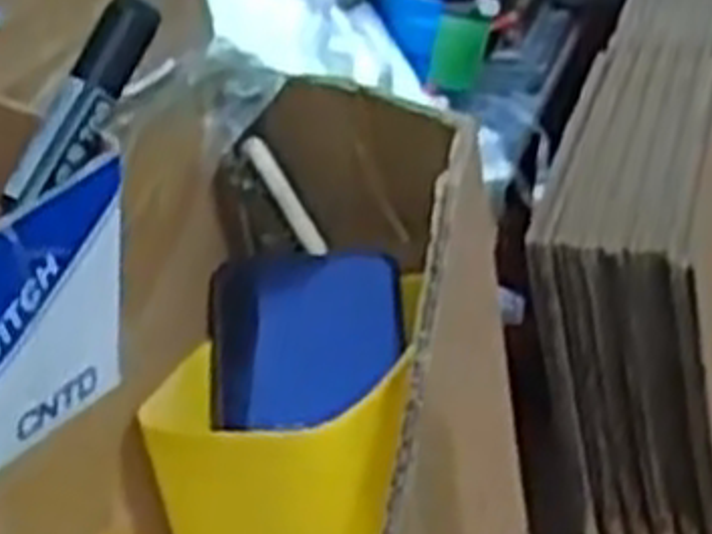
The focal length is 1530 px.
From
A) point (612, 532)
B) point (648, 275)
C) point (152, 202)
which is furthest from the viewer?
point (612, 532)

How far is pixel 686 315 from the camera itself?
0.891m

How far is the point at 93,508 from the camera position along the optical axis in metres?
0.542

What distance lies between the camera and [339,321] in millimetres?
625

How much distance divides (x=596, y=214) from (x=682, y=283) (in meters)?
0.071

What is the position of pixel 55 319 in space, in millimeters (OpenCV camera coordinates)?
(-77, 13, 387)

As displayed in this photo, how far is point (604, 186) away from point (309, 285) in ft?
1.227

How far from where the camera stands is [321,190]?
0.651 metres

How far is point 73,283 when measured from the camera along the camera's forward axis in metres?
0.387

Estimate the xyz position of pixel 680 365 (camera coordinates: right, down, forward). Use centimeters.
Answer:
(18.7, 5.8, 90.6)

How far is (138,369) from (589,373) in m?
0.388

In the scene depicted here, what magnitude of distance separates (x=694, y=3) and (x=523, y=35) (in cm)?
17.8

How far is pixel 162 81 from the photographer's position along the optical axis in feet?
1.950

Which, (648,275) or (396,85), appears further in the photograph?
(396,85)

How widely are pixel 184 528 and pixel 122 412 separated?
49 millimetres

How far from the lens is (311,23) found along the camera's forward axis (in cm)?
105.1

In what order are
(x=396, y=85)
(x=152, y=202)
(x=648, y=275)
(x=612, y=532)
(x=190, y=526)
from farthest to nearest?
(x=396, y=85)
(x=612, y=532)
(x=648, y=275)
(x=152, y=202)
(x=190, y=526)

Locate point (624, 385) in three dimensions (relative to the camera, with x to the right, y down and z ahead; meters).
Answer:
(0.156, 0.070, 0.909)

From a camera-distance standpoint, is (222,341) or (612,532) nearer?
(222,341)

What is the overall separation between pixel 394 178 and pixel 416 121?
0.100 ft

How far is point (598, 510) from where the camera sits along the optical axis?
0.953m

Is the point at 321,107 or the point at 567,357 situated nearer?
the point at 321,107

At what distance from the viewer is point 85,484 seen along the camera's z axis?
0.534m
